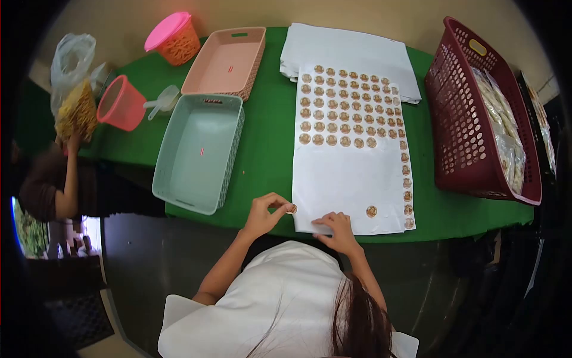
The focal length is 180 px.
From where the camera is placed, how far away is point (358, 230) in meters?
0.442

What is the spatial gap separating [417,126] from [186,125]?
0.749m

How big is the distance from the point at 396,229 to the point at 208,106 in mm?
652

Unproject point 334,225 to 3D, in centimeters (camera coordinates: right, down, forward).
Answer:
(10.6, 12.6, 42.1)

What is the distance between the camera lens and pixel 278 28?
54.4 cm

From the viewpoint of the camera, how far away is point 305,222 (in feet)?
1.432

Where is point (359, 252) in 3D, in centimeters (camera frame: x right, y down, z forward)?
(15.8, 17.9, 36.8)

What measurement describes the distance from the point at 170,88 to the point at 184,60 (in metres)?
0.220

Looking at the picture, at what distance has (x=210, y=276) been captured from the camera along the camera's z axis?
0.308 meters

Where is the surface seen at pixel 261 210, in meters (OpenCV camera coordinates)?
(-0.058, 0.073, 0.352)

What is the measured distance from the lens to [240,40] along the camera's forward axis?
21.50 inches

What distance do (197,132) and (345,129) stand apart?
45.9 centimetres

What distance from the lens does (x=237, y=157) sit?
499mm

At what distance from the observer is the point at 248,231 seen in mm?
339

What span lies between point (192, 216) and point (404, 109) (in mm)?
748

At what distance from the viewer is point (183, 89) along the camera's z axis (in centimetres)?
46.7

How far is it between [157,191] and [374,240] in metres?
0.630

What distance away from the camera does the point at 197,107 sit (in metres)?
0.504
